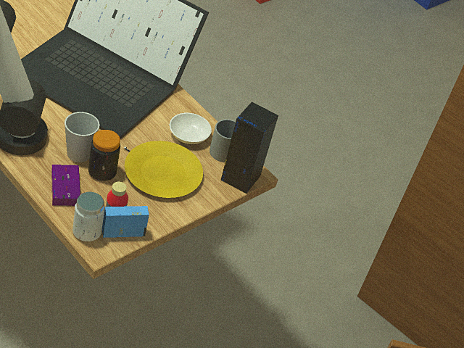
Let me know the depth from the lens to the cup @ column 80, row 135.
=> Around 2.13 m
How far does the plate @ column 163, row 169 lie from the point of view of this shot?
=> Around 2.24 m
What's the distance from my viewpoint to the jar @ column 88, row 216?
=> Around 1.99 m
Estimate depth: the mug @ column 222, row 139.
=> Around 2.25 m
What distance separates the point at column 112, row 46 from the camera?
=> Around 2.47 m
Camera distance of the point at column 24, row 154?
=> Around 2.18 m
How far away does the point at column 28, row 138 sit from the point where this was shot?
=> Around 2.18 m
